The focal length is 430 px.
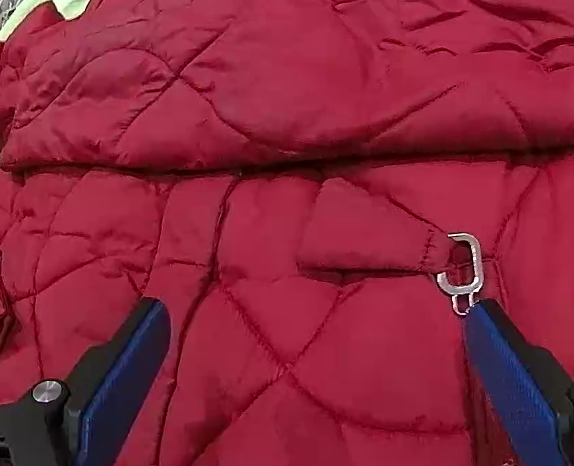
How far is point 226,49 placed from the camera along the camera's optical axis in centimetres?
20.4

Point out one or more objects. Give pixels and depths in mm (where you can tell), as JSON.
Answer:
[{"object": "red quilted jacket", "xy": [320, 154], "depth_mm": 181}, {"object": "metal zipper ring", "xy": [463, 266]}]

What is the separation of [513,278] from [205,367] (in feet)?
0.40

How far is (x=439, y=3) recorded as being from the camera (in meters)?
0.18

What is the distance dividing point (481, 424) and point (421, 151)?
0.11m

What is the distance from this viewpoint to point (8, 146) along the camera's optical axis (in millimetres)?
276

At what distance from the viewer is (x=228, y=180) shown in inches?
8.25

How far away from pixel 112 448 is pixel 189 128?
162mm

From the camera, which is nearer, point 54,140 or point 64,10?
point 54,140

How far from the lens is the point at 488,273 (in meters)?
0.14

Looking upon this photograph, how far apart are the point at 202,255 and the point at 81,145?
0.375 ft

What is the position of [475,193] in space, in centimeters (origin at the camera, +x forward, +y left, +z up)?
(15.6, -7.4, 1.4)

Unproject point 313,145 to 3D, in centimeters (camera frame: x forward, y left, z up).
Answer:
(17.8, -1.1, 3.7)

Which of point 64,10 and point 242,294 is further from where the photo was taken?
point 64,10

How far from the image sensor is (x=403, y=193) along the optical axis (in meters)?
0.17

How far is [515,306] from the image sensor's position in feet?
0.43

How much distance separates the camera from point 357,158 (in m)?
0.18

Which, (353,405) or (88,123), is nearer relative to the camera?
(353,405)
